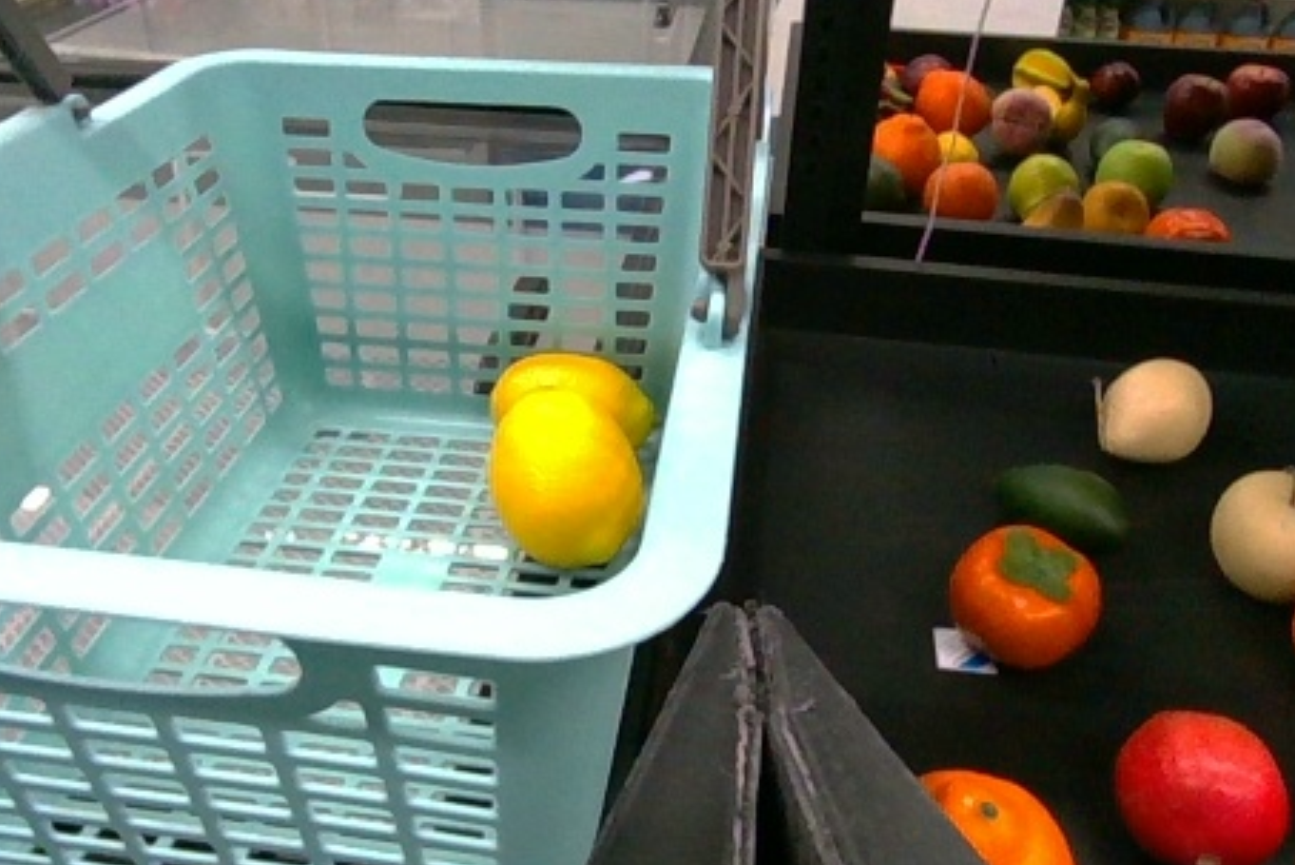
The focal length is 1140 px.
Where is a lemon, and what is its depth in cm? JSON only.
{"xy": [566, 483], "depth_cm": 46.5}
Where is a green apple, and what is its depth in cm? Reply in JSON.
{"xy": [1048, 175], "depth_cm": 121.8}
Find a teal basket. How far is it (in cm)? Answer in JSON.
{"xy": [135, 598], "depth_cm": 21.6}
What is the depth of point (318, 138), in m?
0.55
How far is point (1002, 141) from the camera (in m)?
1.40
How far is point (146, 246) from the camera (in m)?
0.48
